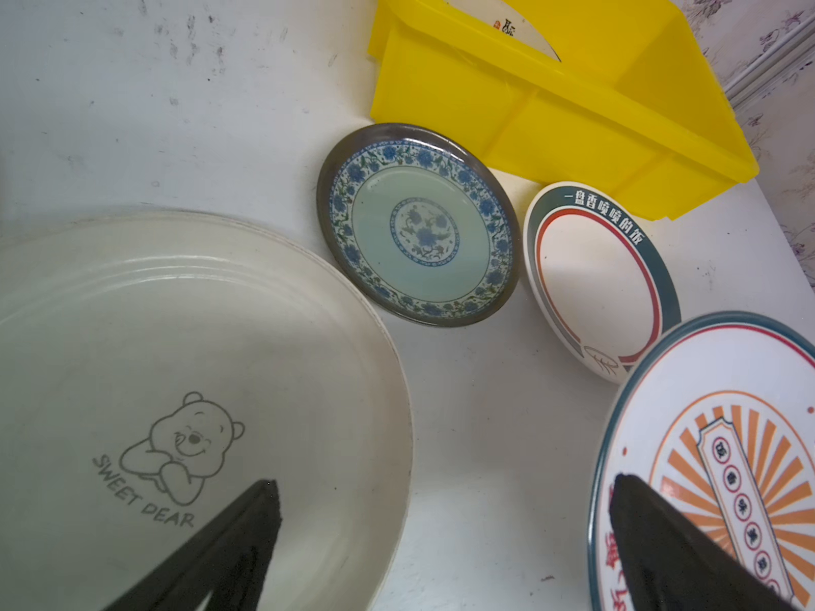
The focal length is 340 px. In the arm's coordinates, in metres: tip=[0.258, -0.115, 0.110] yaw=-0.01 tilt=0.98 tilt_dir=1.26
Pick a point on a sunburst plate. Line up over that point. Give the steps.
Sunburst plate: at (733, 464)
Going straight down, the gripper lands at: (372, 491)
Error right in the image ≈ 0.155 m
Error up in the image ≈ 0.009 m
Image right, in the arm's axes = (cos(yaw), sin(yaw)) = (cos(-0.01), sin(-0.01)) = (1.000, -0.010)
Image up, in the arm's axes = (-sin(yaw), cos(yaw)) = (0.010, 1.000)
Move = error right × image right + error up × image up = 0.155 × (1.000, -0.010) + 0.009 × (0.010, 1.000) = (0.155, 0.007) m
New position = tip + move = (0.258, -0.115) + (0.155, 0.007) = (0.413, -0.108) m
Distance to move = √(0.155² + 0.007²) = 0.155 m
Lined up to begin with (within 0.02 m)? 0.155 ≥ 0.02, so no
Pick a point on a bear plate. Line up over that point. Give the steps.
Bear plate: at (178, 370)
Going straight down, the gripper lands at: (372, 491)
Error right in the image ≈ -0.094 m
Error up in the image ≈ 0.049 m
Image right, in the arm's axes = (cos(yaw), sin(yaw)) = (cos(-0.01), sin(-0.01)) = (1.000, -0.010)
Image up, in the arm's axes = (-sin(yaw), cos(yaw)) = (0.010, 1.000)
Move = error right × image right + error up × image up = -0.094 × (1.000, -0.010) + 0.049 × (0.010, 1.000) = (-0.094, 0.050) m
New position = tip + move = (0.258, -0.115) + (-0.094, 0.050) = (0.164, -0.065) m
Distance to move = √((-0.094)² + 0.050²) = 0.106 m
Lined up to begin with (within 0.02 m)? 0.106 ≥ 0.02, so no
